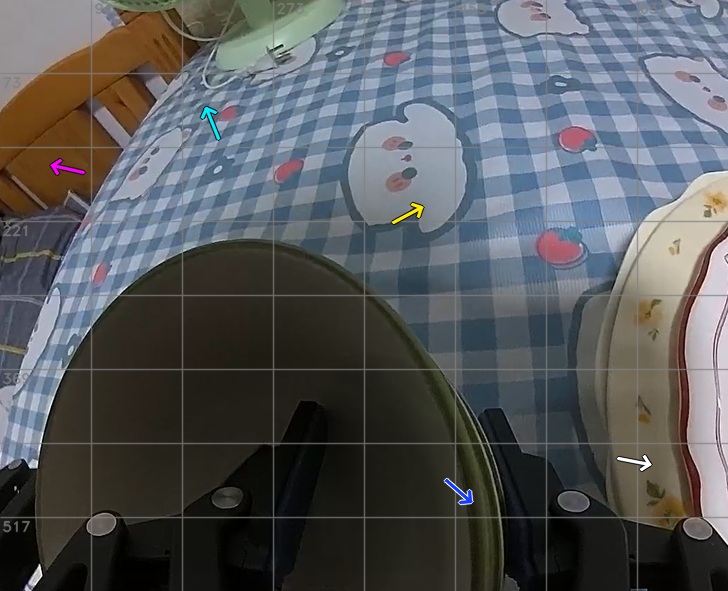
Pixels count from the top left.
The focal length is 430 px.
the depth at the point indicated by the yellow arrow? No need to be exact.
23cm
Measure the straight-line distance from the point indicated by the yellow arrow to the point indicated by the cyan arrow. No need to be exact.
29cm
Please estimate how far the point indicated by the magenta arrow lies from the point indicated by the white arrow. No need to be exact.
112cm
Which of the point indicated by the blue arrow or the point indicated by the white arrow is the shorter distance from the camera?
The point indicated by the blue arrow
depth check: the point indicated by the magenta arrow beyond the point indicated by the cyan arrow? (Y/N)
Y
